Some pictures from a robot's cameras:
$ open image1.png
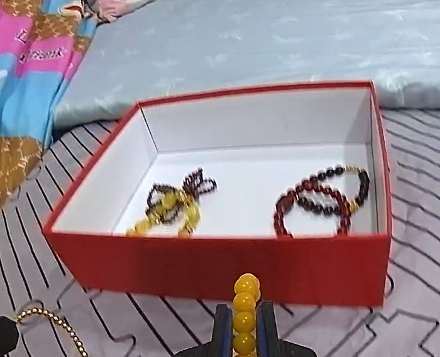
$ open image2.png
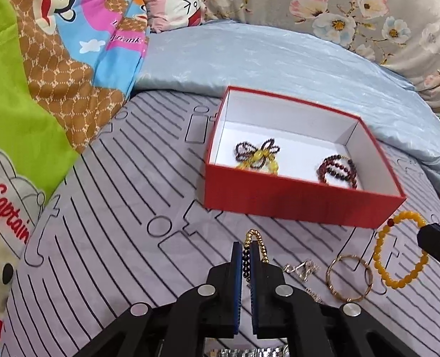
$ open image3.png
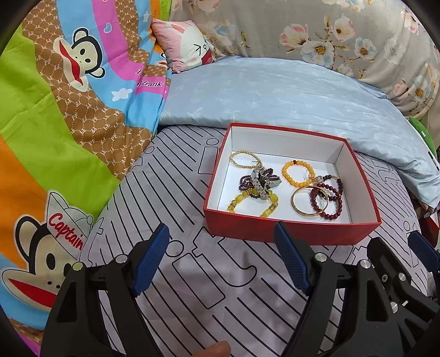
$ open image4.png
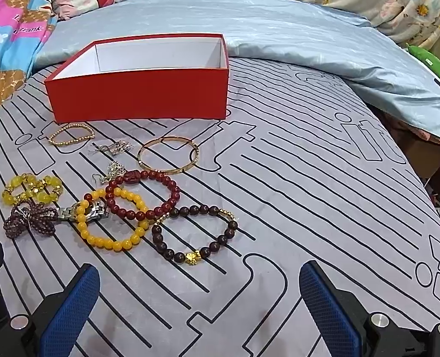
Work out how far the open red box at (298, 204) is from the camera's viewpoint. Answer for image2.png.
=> Estimated at 211 millimeters.
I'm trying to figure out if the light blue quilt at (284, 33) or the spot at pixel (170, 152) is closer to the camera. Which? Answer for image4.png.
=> Looks like the spot at pixel (170, 152).
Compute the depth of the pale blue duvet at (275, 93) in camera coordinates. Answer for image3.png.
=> It's 465 millimeters away.
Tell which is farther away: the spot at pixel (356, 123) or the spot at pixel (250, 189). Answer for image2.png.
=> The spot at pixel (356, 123), it's more distant.
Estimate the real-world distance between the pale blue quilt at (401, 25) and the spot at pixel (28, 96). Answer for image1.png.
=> Around 564 millimeters, point to point.
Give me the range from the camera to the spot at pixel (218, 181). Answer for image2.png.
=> It's about 201 millimeters away.
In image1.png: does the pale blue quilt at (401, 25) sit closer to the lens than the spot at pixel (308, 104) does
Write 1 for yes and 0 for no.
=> 0
